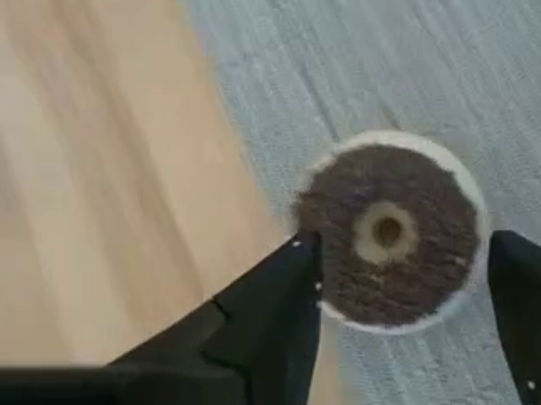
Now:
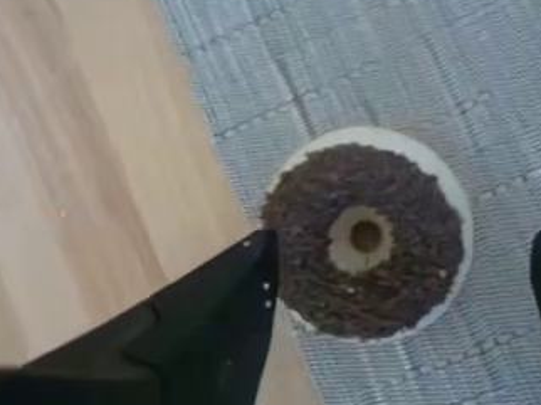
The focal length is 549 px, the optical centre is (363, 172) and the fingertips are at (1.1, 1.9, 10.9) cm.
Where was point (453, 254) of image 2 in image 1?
[470, 243]
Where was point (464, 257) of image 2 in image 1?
[480, 246]
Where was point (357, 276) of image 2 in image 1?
[380, 265]
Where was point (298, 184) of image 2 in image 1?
[326, 182]
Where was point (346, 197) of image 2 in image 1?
[371, 193]
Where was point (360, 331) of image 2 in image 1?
[385, 317]
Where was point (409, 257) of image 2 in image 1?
[429, 246]
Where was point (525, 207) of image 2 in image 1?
[537, 200]
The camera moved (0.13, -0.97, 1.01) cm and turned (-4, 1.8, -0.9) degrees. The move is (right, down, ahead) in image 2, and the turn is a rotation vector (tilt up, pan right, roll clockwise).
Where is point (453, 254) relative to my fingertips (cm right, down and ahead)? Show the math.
Same point in image 1: (470, 243)
Lens distortion: small
With the camera's turn undone = (470, 243) rotated by (4, -1.8, 0.9) degrees = (451, 206)
Shift in y = 206 - 254 = -48 px
Pixels from centre = 206 - 172 = 34 px
Depth = (focal length * move down - pixels from centre * move ahead) / shift = (549 * (-0.97) - 34 * 1.01) / (-48) = (-532.53 - 34.34) / (-48) = -566.87 / (-48) = 11.8 cm
Right of the camera = (x - centre x) * depth / focal length = (453 - 363) * 11.8 / 549 = 1.9 cm
Down from the camera = (y - centre y) * depth / focal length = (254 - 172) * 11.8 / 549 = 1.8 cm
Offset = (right, down, depth) - fingertips = (1.9, 1.8, 11.8) - (1.1, 1.9, 10.9) = (0.8, -0.1, 0.9) cm
Between the fingers? maybe
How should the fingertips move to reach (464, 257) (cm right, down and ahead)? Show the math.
Same point in image 1: (480, 246)
Lens distortion: small
With the camera's turn undone = (480, 246) rotated by (4, -1.8, 0.9) degrees = (460, 209)
Shift in y = 209 - 257 = -48 px
Pixels from centre = 209 - 172 = 37 px
Depth = (focal length * move down - pixels from centre * move ahead) / shift = (549 * (-0.97) - 37 * 1.01) / (-48) = (-532.53 - 37.37) / (-48) = -569.9 / (-48) = 11.9 cm
Right of the camera = (x - centre x) * depth / focal length = (464 - 363) * 11.9 / 549 = 2.2 cm
Down from the camera = (y - centre y) * depth / focal length = (257 - 172) * 11.9 / 549 = 1.8 cm
Offset = (right, down, depth) - fingertips = (2.2, 1.8, 11.9) - (1.1, 1.9, 10.9) = (1.1, -0.1, 1.0) cm
Between the fingers? maybe
